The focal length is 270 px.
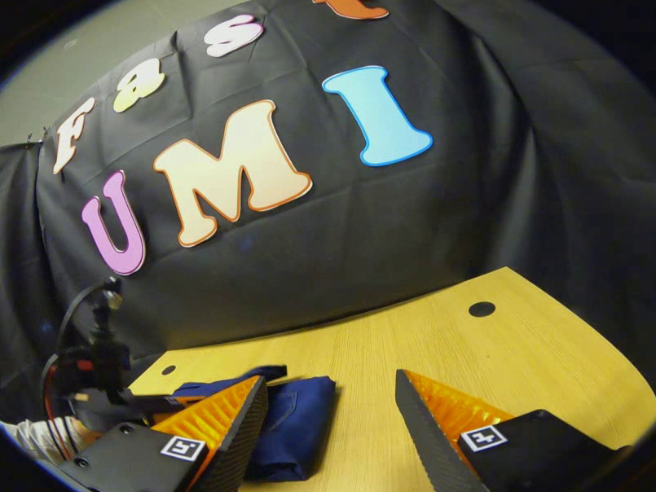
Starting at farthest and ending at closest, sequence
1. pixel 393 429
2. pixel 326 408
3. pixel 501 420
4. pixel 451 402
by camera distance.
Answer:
pixel 326 408 > pixel 393 429 > pixel 451 402 > pixel 501 420

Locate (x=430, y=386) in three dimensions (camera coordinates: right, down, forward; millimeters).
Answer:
(55, 83, 112)

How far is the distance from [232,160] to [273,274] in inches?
12.84

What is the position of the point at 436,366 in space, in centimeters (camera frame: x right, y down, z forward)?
(17.8, 21.8, 35.5)

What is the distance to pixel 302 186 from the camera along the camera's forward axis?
560mm

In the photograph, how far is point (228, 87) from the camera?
0.54 m

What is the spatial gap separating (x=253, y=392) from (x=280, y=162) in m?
0.54

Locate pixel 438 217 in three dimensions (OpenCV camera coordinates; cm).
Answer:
(25.6, -7.7, 56.4)

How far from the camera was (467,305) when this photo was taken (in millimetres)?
497

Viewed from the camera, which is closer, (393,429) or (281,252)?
(393,429)

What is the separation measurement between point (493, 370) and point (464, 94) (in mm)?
705

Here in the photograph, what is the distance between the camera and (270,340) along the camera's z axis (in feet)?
2.07

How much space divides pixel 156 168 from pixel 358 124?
539 millimetres

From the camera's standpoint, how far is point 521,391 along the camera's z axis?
0.23 meters

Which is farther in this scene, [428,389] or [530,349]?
[530,349]

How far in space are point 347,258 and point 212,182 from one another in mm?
385

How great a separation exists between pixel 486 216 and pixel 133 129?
1057mm

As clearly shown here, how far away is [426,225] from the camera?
1.860 feet

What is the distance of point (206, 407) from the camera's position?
0.09 m

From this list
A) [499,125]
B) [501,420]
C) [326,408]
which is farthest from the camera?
[499,125]

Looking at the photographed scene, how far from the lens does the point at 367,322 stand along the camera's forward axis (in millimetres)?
576

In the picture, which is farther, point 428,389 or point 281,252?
point 281,252

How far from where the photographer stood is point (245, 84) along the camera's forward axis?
53.9 centimetres
